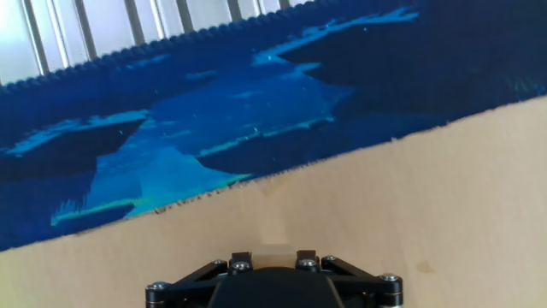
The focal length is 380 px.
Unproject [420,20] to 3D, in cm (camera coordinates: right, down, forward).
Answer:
(11.5, -11.2, 31.2)

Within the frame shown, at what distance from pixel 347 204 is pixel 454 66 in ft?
0.46

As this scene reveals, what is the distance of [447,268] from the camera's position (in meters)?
0.31

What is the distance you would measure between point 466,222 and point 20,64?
37.6 centimetres

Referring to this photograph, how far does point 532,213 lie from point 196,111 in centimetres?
28.4

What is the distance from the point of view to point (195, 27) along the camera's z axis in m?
0.31

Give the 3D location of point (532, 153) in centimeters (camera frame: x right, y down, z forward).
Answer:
(20.7, -0.5, 31.2)

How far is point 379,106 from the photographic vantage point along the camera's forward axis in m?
0.31

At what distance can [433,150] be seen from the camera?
0.31 metres

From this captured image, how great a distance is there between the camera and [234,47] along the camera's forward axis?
0.31m

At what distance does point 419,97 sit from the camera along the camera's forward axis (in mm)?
312

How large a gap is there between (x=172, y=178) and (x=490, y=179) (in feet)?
0.84

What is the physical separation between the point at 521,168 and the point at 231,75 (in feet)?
0.81

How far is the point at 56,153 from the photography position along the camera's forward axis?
30.7 centimetres

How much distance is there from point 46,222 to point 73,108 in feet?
0.30

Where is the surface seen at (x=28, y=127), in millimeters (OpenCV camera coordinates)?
(-196, -26, 306)

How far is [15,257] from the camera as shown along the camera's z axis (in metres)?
0.31

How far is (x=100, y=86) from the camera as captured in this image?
1.007ft
